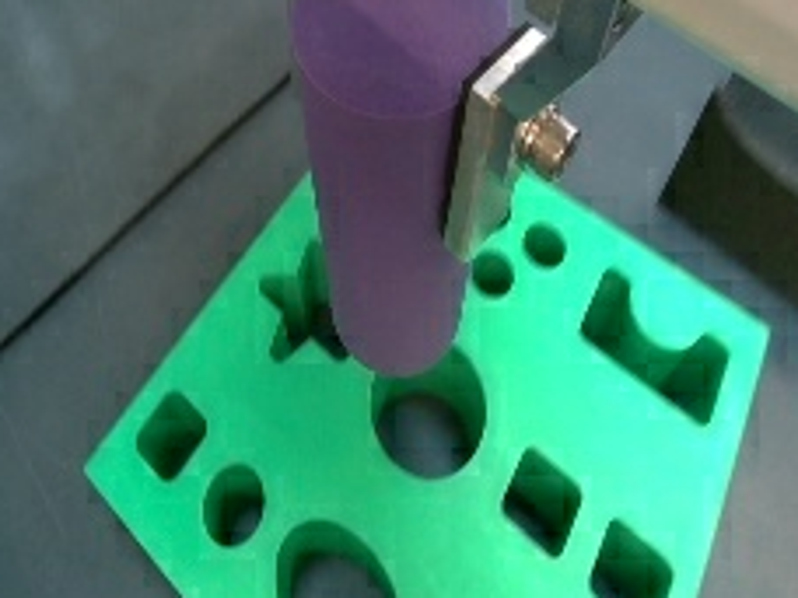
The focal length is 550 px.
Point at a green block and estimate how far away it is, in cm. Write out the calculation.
Position in the image: (603, 396)
Endpoints: (106, 438), (740, 438)
Span in the image = 740 - 106 = 634 px
True span ≈ 28.2 cm
Depth = focal length · true span / span in the image = 550 · 28.2 / 634 = 24.5 cm
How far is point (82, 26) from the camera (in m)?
0.337
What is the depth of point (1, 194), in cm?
31.9
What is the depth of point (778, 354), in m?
0.306
